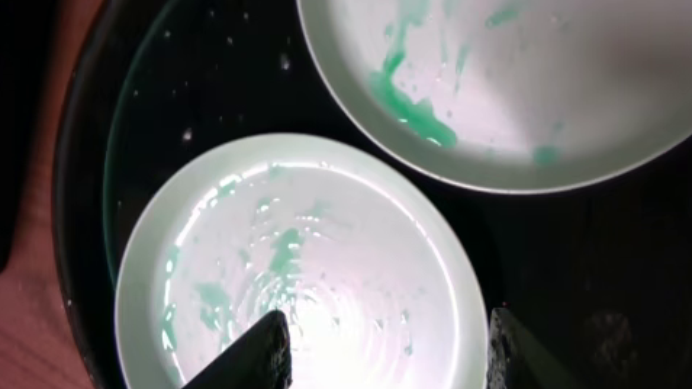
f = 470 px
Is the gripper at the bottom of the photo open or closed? Open
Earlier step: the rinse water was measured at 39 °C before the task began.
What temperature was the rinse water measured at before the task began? 39 °C
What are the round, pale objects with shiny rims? White plates
Of the black tray seen at (x=676, y=298) and the smeared plate seen at (x=312, y=280), which has the smaller depth? Going with the black tray.
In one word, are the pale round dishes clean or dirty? Dirty
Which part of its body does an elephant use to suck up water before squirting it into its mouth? An elephant uses its trunk to suck up water.
